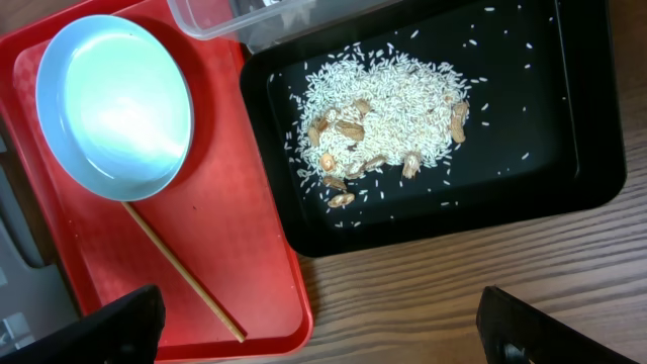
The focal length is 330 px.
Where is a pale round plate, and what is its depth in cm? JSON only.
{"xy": [115, 109], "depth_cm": 35.0}
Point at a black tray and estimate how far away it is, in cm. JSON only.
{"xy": [569, 177], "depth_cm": 27.8}
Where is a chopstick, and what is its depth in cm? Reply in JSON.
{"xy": [143, 223], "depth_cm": 37.5}
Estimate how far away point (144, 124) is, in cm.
34.7
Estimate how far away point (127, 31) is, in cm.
32.4
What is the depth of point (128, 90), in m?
0.34
